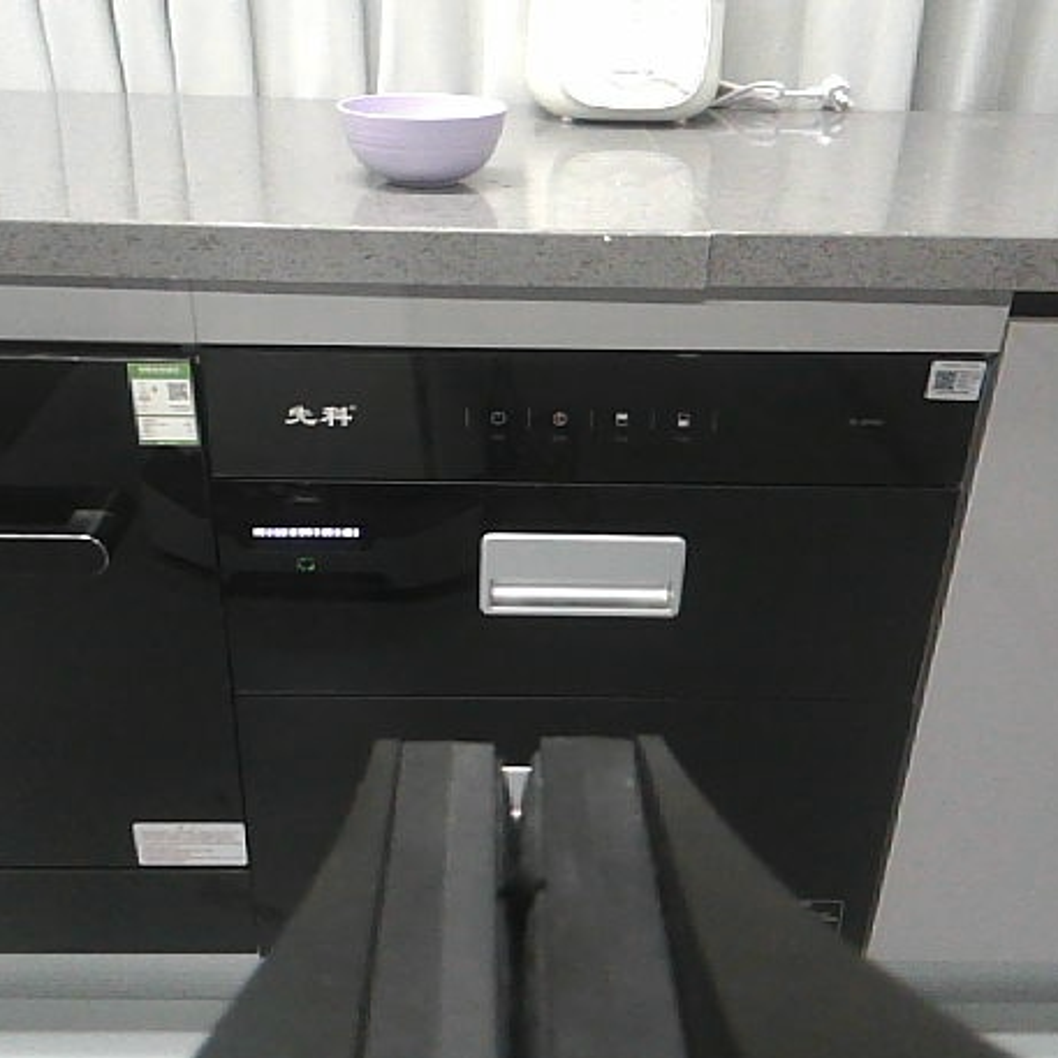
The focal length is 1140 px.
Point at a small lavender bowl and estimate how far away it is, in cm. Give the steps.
Position in the image: (427, 140)
Edge pixels: (348, 140), (496, 140)
Apparent span = 496 − 348 = 148 px
Actual span ≈ 11.3 cm
Depth = focal length × actual span ÷ apparent span = 1140 × 11.3 ÷ 148 = 87.0 cm
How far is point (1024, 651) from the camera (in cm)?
97.0
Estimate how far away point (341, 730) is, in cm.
98.5
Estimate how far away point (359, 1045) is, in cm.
7.0
